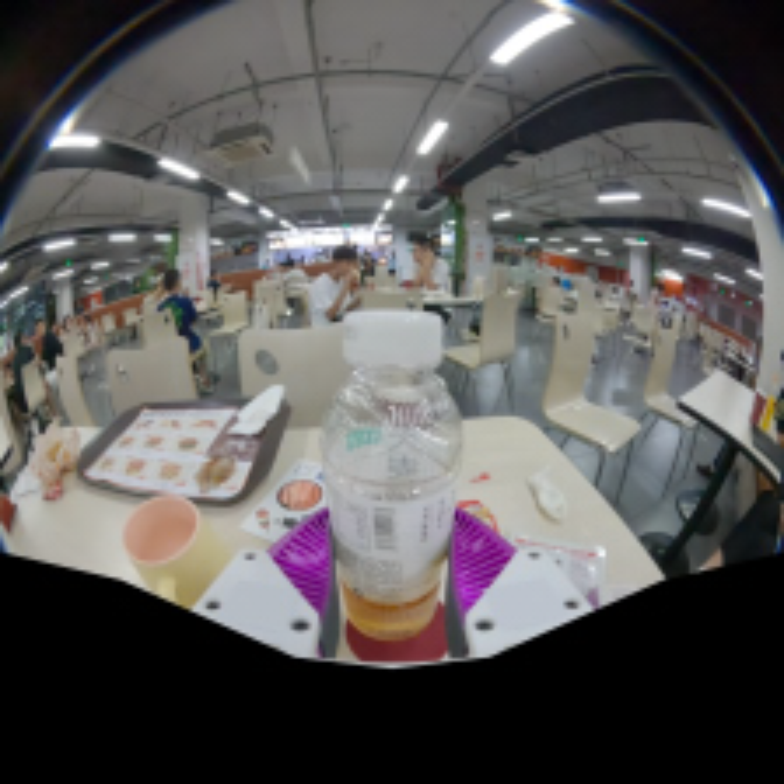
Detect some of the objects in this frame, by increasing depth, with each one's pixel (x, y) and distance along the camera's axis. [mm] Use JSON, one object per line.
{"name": "yellow cup", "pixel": [169, 544], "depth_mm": 203}
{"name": "crumpled white napkin", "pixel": [540, 484], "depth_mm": 352}
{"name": "brown serving tray", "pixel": [271, 439], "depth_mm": 416}
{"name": "crumpled white napkin", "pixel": [264, 407], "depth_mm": 497}
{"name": "beige chair", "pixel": [162, 372], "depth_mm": 667}
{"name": "beige chair", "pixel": [309, 362], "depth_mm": 738}
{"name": "beige chair", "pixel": [565, 404], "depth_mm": 1296}
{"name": "beige chair", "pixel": [372, 299], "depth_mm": 1659}
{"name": "beige chair", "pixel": [155, 327], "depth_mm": 1696}
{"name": "beige chair", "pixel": [498, 330], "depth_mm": 1792}

